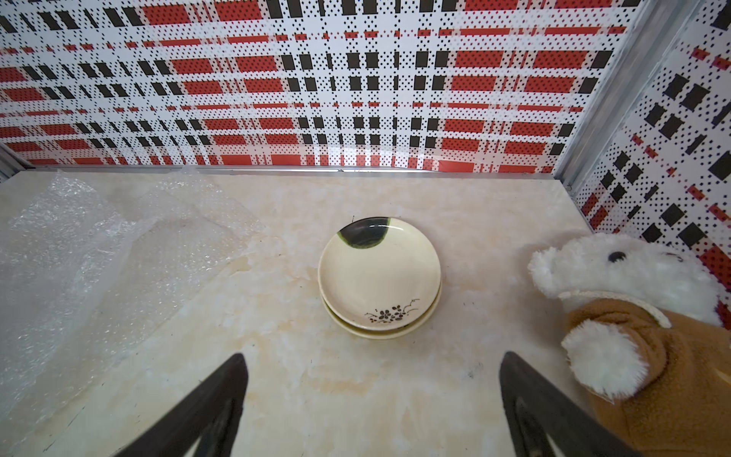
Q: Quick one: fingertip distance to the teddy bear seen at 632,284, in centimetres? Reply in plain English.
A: Distance from the fingertips to the teddy bear seen at 632,284: 26.5 centimetres.
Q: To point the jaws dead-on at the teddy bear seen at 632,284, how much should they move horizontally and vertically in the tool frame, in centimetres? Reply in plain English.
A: Aligning the claw with the teddy bear seen at 632,284 in the end effector's frame takes 23.1 centimetres to the right and 5.6 centimetres down.
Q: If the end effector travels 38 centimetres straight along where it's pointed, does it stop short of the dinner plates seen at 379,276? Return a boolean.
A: False
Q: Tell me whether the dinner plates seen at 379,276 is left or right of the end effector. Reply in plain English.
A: To center on the dinner plates seen at 379,276, the arm must translate right.
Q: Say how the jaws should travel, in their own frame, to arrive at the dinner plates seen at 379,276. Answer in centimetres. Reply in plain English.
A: The fingertips will meet the dinner plates seen at 379,276 after a gripper-frame move of 1.3 centimetres to the right, 12.0 centimetres down and 21.3 centimetres forward.
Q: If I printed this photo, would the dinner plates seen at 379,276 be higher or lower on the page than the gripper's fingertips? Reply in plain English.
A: The dinner plates seen at 379,276 is higher in the photo.
